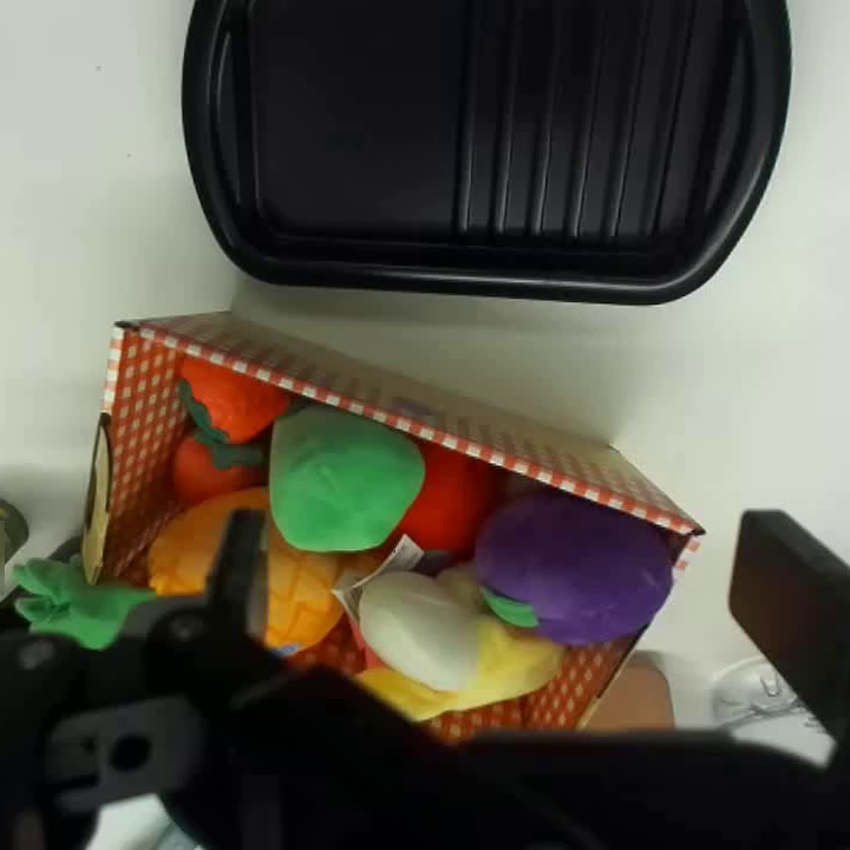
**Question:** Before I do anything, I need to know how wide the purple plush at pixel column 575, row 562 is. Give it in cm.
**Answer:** 8.1 cm

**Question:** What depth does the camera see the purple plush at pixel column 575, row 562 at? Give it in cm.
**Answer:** 36.3 cm

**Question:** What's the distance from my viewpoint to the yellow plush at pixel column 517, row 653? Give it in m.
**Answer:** 0.397 m

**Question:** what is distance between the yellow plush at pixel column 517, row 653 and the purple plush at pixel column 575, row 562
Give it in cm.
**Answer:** 6.1 cm

